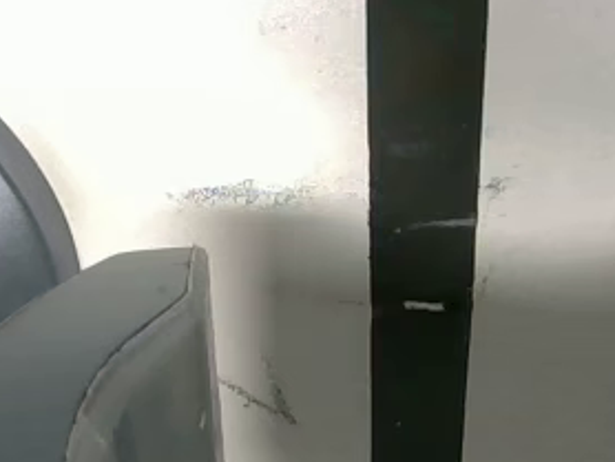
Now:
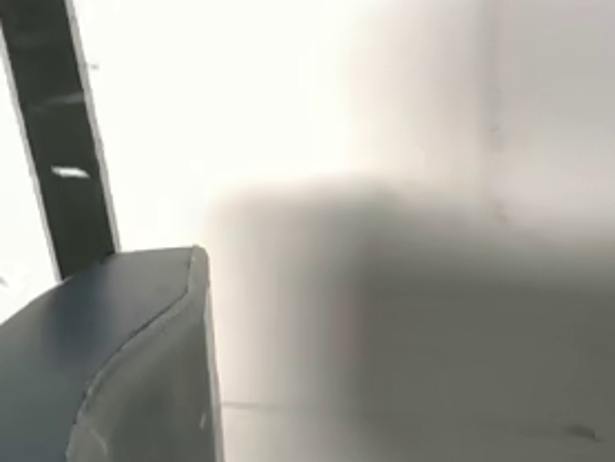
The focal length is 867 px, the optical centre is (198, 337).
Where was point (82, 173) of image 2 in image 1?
[443, 308]
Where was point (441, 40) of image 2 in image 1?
out of view
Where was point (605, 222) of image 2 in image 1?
out of view
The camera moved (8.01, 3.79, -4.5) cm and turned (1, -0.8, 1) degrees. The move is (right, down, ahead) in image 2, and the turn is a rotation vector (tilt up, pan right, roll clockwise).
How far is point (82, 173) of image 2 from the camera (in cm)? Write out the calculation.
Match in image 1: (443, 308)
Lens distortion: small
Corrected for the turn = (443, 308) rotated by (-1, 0.8, -1) degrees = (456, 319)
Shift in x = 456 - 82 = 374 px
Pixels from centre = 456 - 198 = 258 px
Depth = (focal length * move right - pixels from centre * move ahead) / shift = (867 * 8.01 - 258 * (-4.5)) / 374 = (6944.67 - (-1161)) / 374 = 8105.67 / 374 = 21.7 cm
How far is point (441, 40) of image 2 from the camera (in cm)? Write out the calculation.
Match in image 1: out of view, so can't triangulate
Depth by eye: about 17.7 cm
